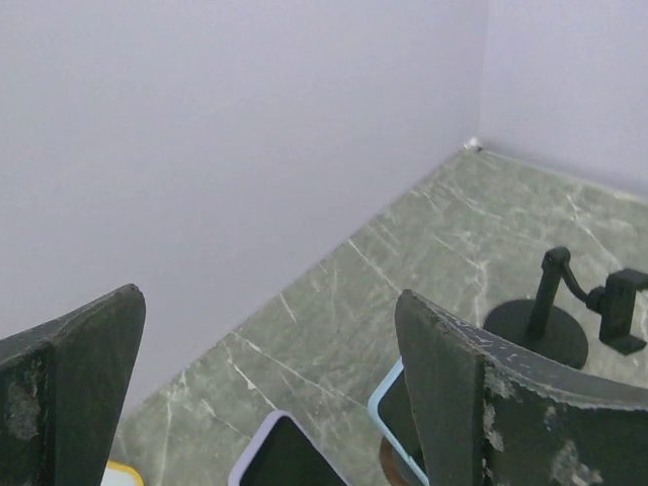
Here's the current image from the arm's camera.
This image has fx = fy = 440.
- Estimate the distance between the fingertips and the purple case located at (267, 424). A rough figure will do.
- Approximately 9 inches.
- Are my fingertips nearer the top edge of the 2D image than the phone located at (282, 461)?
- Yes.
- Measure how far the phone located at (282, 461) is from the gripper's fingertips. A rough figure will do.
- Approximately 10 inches.
